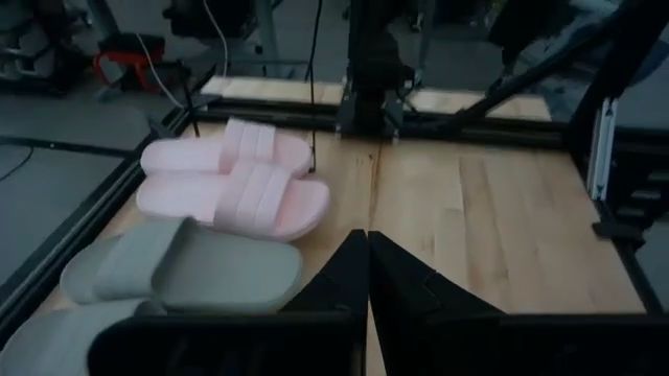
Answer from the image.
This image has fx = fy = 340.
### What does the pink slide at (256,204) measure across in cm? Tell me briefly.
That'd be about 9.1 centimetres.

### Along the viewing direction, how far away is the pink slide at (256,204) in cm? Tell me briefly.
Depth: 40.4 centimetres.

### Find the depth of the grey slide at (205,271). Use cm. Tell me briefly.
Estimated at 36.4 centimetres.

